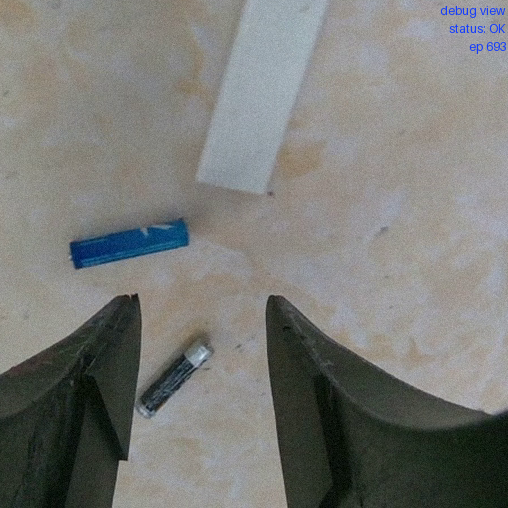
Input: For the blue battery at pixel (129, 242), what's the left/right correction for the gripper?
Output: Compared with the fingertips, the blue battery at pixel (129, 242) sits off to the side by 27 mm to the left.
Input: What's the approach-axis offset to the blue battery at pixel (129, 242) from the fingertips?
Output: Moving straight along its axis, the tool tip reaches the level of the blue battery at pixel (129, 242) after 36 mm.
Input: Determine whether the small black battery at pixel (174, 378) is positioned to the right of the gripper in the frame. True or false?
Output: false
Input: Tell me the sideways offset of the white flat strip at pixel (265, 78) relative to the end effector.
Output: The arm's lateral step to align the jaws with the white flat strip at pixel (265, 78) is 22 mm to the right.
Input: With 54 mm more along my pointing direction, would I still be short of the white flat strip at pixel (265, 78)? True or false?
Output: true
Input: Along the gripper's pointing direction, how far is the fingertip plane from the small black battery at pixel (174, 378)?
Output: Along the gripper's pointing direction, the small black battery at pixel (174, 378) lies ahead of the fingertips by 9 mm.
